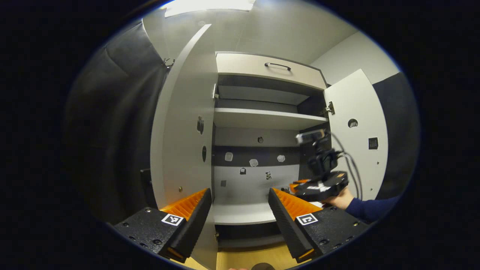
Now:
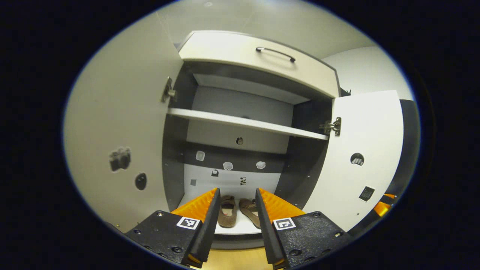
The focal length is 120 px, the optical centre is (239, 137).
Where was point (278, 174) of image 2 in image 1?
[297, 165]
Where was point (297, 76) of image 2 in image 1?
[294, 79]
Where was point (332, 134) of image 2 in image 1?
[330, 114]
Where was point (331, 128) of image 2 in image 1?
[328, 110]
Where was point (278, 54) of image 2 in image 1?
[279, 66]
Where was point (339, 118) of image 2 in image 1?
[331, 102]
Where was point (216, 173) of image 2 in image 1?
[244, 171]
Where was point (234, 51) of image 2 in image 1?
[251, 67]
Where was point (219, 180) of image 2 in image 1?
[247, 177]
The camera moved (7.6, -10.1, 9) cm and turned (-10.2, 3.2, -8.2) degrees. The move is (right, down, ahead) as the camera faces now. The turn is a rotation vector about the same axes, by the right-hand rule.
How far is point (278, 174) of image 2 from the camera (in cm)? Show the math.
Match in image 1: (297, 165)
Lens distortion: too large to triangulate
Depth ≈ 56.1 cm
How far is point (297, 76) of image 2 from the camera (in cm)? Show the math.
Match in image 1: (294, 79)
Lens distortion: too large to triangulate
Depth ≈ 24.1 cm
